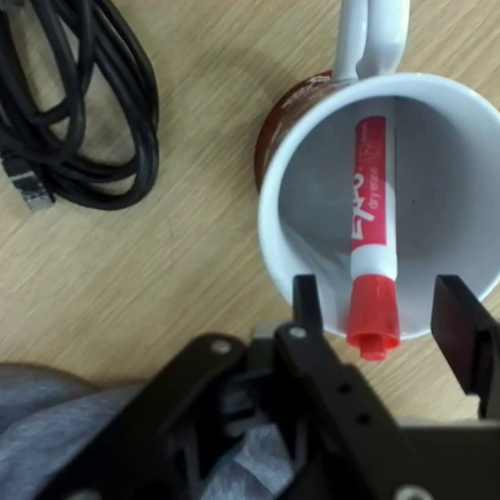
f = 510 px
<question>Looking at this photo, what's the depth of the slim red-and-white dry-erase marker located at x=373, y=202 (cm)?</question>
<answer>18.2 cm.</answer>
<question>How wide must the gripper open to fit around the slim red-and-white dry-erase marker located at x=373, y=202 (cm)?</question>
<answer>I'd estimate 1.5 cm.</answer>
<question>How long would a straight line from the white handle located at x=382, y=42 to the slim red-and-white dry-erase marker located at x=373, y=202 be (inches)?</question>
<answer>The distance is about 2.1 in.</answer>
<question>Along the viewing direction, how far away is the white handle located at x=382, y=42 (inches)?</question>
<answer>Depth: 6.1 in.</answer>
